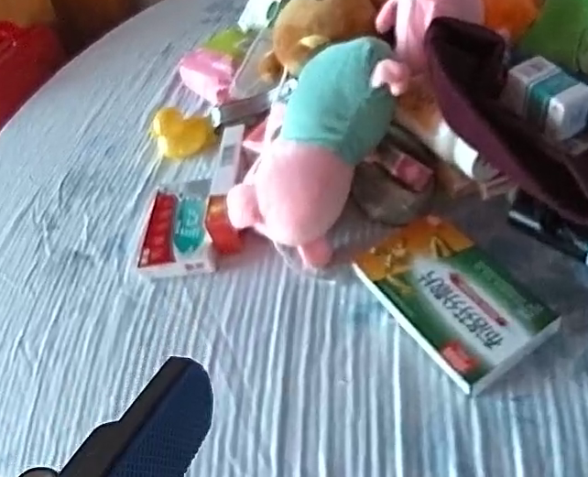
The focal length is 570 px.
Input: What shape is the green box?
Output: It is a flat rectangular box.
Input: Of the pink-and-teal plush at column 319, row 150 and the yellow duck at column 179, row 132, which is a longer way from the camera?
Output: yellow duck
Input: Find the depth of the green-and-white box at column 461, row 301. Measure in metres. Round it. Number only.
Output: 0.39
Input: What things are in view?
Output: Plush toys, boxes, a yellow toy, striped cloth, gripper.
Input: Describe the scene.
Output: Plush toys, small boxes and other odds and ends are piled on a pale, striped cloth. A pink and teal plush lies near the middle, with a yellow duck-like toy off to its left. Part of a dark gripper shows at the bottom left.
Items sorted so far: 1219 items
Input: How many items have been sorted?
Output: So far, 1219 items have been sorted.
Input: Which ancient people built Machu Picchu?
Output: The Inca built Machu Picchu.
